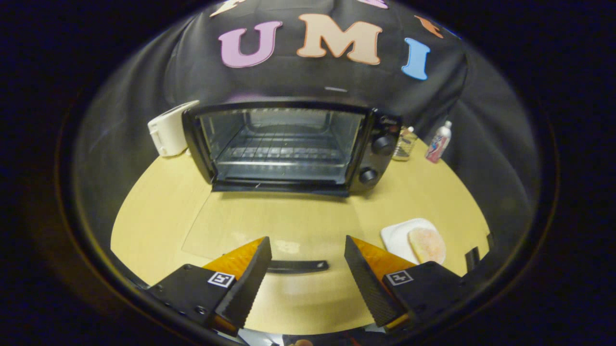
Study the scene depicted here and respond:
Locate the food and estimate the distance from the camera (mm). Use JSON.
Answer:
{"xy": [427, 243], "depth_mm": 220}

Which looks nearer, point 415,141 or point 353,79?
point 415,141

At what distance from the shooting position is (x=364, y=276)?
8.2cm

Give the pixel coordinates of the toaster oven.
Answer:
(288, 144)

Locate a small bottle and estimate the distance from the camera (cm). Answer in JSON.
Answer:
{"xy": [439, 142], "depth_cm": 43.8}

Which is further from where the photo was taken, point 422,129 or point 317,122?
point 422,129

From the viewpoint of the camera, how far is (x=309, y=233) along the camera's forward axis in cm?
25.5

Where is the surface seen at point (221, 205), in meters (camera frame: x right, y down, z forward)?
(-0.180, 0.061, 0.275)

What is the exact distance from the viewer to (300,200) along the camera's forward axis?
313mm

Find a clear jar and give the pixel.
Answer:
(404, 143)

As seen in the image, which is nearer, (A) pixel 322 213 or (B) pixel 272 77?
(A) pixel 322 213

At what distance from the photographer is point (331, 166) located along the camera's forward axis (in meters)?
0.288

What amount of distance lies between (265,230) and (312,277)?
118mm

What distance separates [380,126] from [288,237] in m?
0.246

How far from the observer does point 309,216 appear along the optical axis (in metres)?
0.284

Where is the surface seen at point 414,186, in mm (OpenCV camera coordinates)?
(281, 22, 369)

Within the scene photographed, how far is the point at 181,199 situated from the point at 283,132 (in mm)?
329

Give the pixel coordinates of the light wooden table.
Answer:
[154, 206]

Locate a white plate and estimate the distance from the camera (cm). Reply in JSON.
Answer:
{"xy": [397, 235], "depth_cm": 24.5}

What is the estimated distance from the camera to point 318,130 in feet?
1.407

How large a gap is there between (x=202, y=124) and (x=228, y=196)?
0.176 meters

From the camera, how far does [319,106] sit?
0.181 metres

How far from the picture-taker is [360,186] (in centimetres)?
29.9
